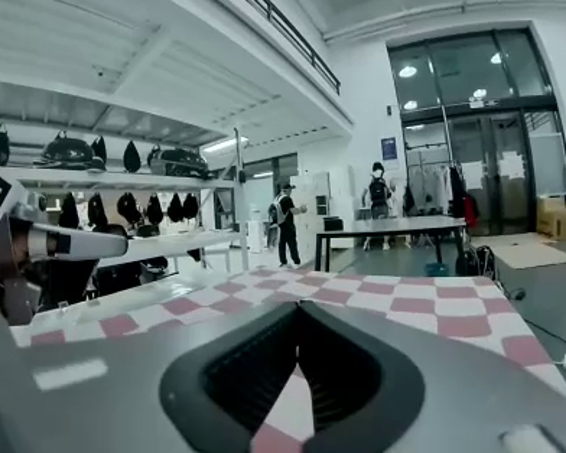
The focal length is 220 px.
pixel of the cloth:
(418, 305)
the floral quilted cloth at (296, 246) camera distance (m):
Floral quilted cloth not found.
